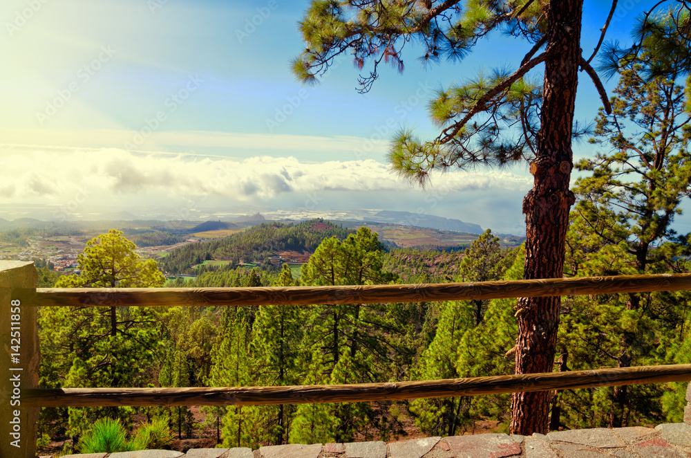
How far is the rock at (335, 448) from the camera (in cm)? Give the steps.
Edges: (323, 447), (344, 448)
Real span ≈ 13.7 cm
Span in the image = sqrt((344 - 323)^2 + (448 - 447)^2) = 21 px
Focal length ≈ 340 px
Depth = focal length * real span / span in the image = 340 * 13.7 / 21 = 221.8 cm
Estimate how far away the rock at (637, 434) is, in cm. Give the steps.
Edges: (615, 434), (657, 432)
Real span ≈ 29.5 cm
Span in the image = sqrt((657 - 615)^2 + (434 - 432)^2) = 42 px
Depth = focal length * real span / span in the image = 340 * 29.5 / 42 = 238.8 cm
